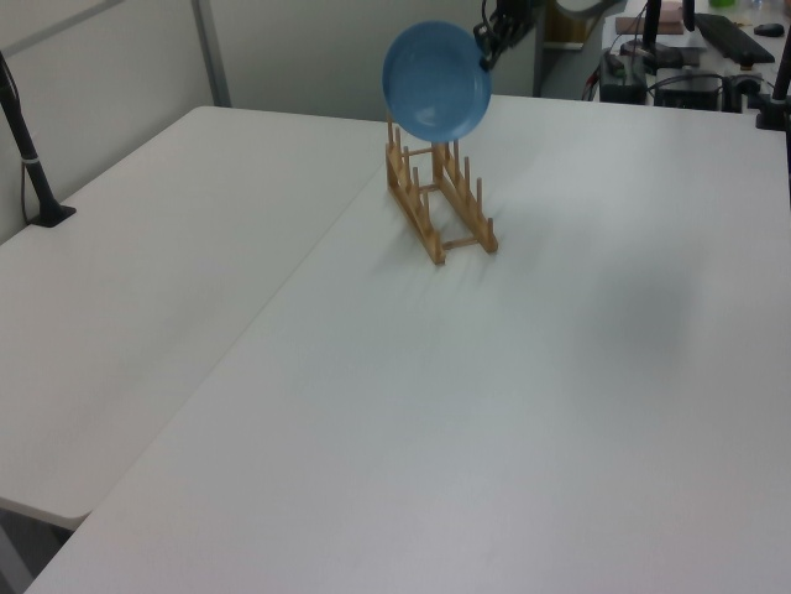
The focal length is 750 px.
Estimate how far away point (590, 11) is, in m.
1.001
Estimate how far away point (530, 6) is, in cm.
115.2
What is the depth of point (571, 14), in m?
1.014
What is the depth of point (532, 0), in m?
1.141
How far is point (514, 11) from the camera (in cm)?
116.1
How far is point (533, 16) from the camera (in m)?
1.173
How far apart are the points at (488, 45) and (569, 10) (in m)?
0.228
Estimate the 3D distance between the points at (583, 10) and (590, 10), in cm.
0.8
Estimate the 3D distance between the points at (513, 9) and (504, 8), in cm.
1.5
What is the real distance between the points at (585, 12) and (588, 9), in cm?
0.8
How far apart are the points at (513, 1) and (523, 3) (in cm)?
1.5
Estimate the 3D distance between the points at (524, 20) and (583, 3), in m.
0.195
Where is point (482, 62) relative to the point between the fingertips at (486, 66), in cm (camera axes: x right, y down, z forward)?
-0.8, -0.1, -1.7
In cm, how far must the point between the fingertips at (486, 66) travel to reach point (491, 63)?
2.1
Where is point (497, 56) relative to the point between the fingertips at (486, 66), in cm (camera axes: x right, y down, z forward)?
1.6, -0.8, -2.7
